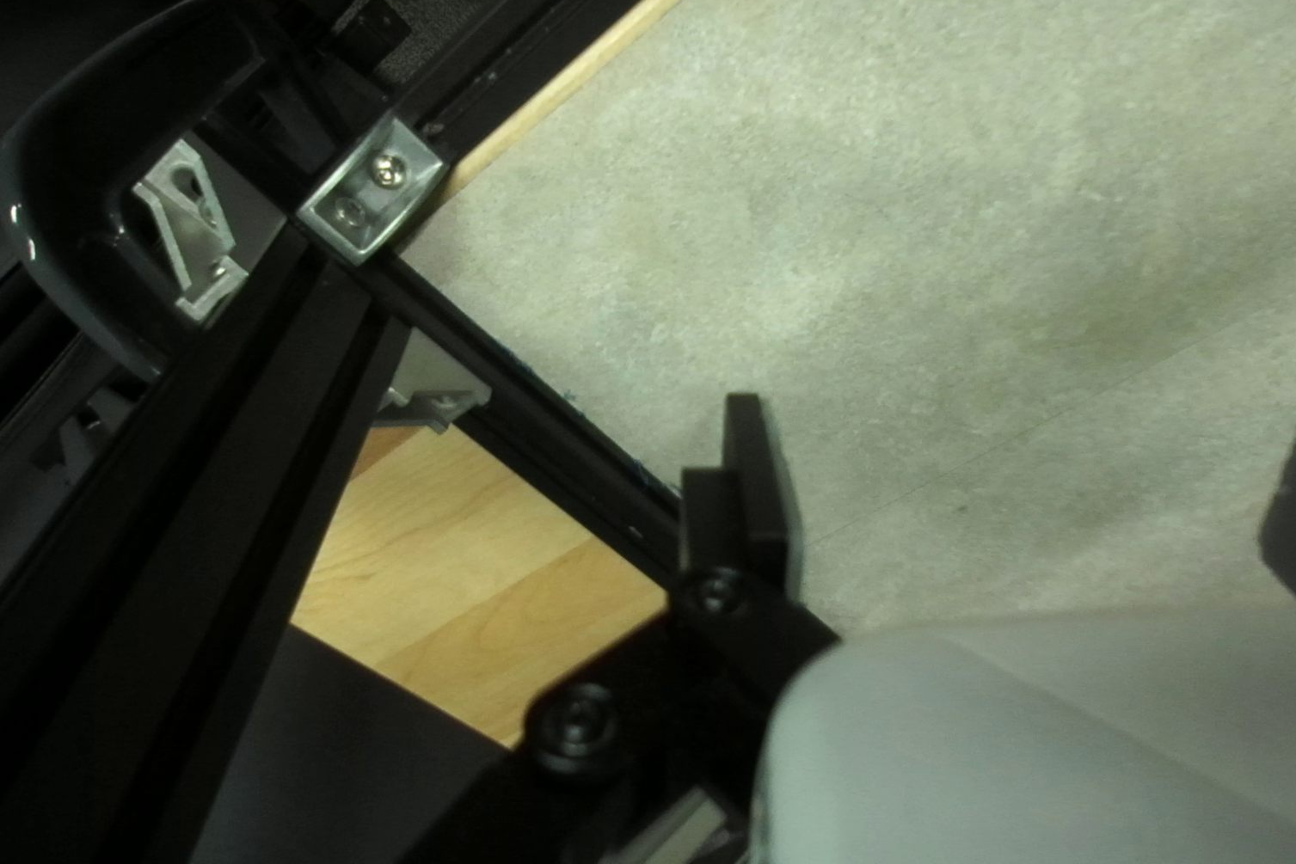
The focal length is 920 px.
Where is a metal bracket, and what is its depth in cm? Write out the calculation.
Position in the image: (385, 175)
Edge pixels: (327, 240), (421, 139)
Size in pixels = √((421 − 327)² + (240 − 139)²) = 138 px
Real size ≈ 3.4 cm
Distance = focal length × real size ÷ size in pixels = 920 × 3.4 ÷ 138 = 22.7 cm
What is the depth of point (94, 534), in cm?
14.7
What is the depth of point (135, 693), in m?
0.14
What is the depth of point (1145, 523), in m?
0.31
